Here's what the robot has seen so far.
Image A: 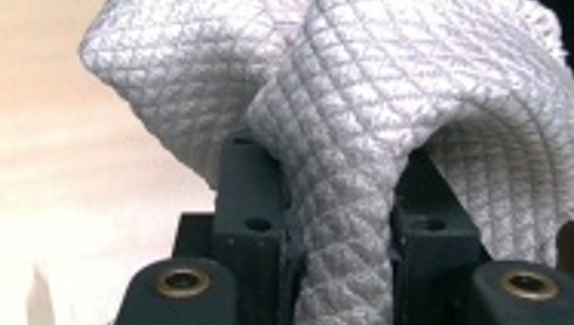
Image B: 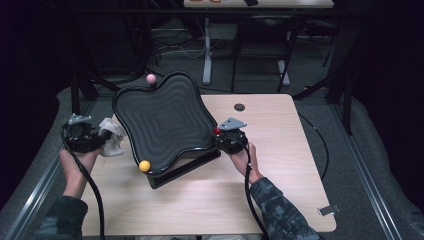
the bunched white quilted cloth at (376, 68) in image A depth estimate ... 0.086 metres
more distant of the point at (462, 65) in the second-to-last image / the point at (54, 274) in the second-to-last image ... The point at (54, 274) in the second-to-last image
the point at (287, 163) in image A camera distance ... 0.092 metres
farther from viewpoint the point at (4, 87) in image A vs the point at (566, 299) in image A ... The point at (4, 87) in image A
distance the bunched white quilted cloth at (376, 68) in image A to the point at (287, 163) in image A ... 0.018 metres
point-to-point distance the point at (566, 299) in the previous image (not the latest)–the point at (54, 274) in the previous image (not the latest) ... 0.230 metres
